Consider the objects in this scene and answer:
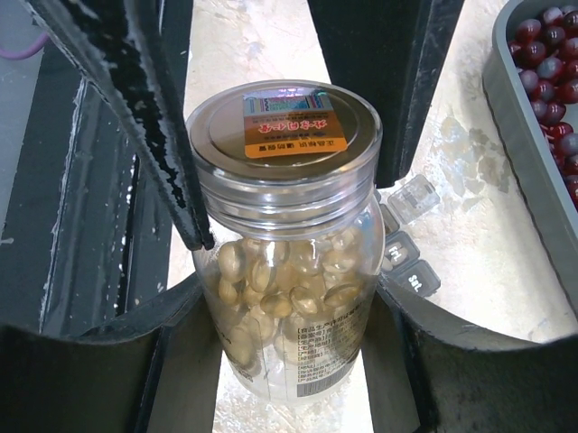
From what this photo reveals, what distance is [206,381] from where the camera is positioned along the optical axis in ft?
0.36

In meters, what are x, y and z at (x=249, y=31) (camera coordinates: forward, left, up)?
(0.378, 0.050, 0.205)

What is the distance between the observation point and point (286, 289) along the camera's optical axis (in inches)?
3.27

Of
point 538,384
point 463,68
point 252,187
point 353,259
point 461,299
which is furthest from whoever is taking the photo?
point 463,68

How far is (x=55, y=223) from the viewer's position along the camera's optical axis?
1.047ft

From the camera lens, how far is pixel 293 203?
6.4 cm

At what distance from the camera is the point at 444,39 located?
2.43 inches

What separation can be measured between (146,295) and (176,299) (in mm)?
240

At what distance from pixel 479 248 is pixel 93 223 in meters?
0.35

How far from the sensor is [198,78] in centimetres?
36.4

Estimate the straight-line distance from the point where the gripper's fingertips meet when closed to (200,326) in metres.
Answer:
0.05

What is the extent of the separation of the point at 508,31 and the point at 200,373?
1.231ft

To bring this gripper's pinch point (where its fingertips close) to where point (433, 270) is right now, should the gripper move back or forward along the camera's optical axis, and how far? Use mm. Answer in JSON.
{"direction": "forward", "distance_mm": 162}

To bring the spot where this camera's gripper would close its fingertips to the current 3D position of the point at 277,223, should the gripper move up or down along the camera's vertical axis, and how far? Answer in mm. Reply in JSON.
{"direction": "up", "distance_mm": 18}

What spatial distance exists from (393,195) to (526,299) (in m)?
0.15

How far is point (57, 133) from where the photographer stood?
13.47 inches

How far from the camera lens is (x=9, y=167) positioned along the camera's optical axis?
0.33m

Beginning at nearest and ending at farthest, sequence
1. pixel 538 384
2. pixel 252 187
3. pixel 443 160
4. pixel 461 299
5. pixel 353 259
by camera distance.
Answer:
pixel 538 384
pixel 252 187
pixel 353 259
pixel 461 299
pixel 443 160

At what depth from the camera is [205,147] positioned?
6.6 cm

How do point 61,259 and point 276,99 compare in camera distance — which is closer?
point 276,99

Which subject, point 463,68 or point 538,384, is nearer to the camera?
point 538,384

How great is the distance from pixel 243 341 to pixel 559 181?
0.28 metres

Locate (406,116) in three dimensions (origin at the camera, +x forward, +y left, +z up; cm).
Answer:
(7.1, -2.2, 2.1)

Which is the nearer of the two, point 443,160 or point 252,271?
point 252,271

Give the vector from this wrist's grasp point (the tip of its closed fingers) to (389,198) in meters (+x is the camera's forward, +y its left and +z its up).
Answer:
(0.155, -0.081, 0.038)

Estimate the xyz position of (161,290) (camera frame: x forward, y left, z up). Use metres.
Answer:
(0.313, 0.119, -0.061)

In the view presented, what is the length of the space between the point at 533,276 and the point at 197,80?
1.212 ft
